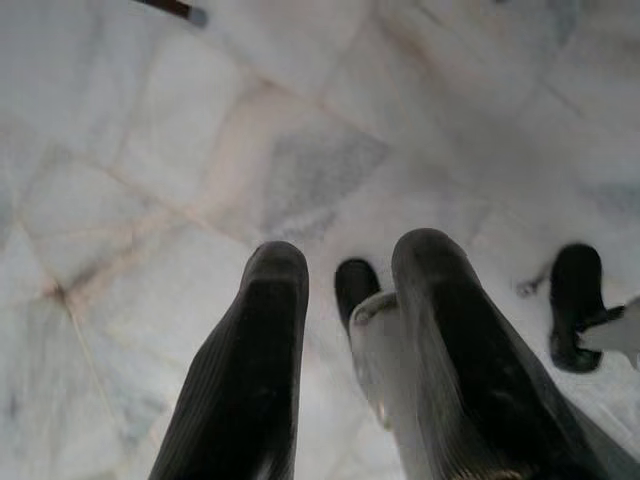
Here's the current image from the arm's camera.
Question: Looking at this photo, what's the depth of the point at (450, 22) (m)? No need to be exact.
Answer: 0.62 m

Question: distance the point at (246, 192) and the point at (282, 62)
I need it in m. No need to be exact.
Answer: 0.21 m

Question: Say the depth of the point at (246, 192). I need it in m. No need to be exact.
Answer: 0.65 m

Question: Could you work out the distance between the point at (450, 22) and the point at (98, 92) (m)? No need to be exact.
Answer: 0.57 m

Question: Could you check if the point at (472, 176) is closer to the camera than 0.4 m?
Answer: nope

